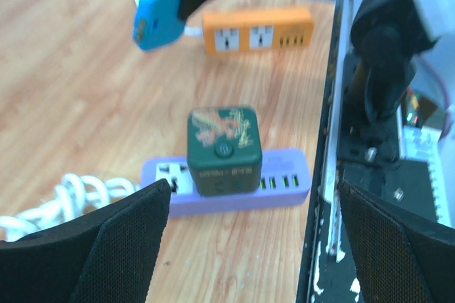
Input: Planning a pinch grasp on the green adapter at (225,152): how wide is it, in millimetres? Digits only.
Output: 55
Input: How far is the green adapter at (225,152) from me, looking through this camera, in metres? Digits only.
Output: 0.208
